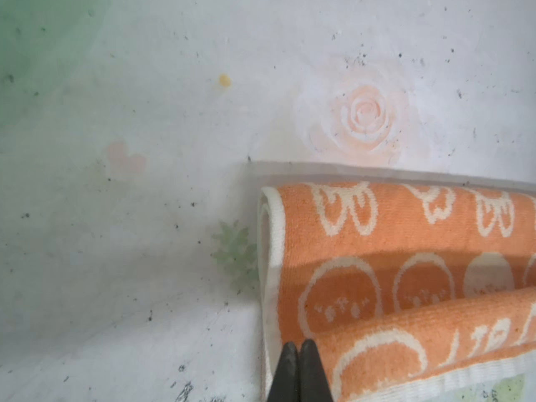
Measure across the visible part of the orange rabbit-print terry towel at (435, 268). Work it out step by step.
Actual size ~ 12.8 cm
Edges: (431, 186), (441, 390)
Size in pixels = sqrt((441 - 431)**2 + (390 - 186)**2) = 204 px
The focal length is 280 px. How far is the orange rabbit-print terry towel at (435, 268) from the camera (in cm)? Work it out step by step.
Depth = focal length * actual size / size in pixels = 280 * 12.8 / 204 = 17.6 cm
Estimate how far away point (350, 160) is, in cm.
17.1
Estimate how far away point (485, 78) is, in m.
0.222
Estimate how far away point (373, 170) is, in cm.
17.7
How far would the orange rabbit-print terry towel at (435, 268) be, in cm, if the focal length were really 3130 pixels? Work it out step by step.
Depth = focal length * actual size / size in pixels = 3130 * 12.8 / 204 = 196.4 cm
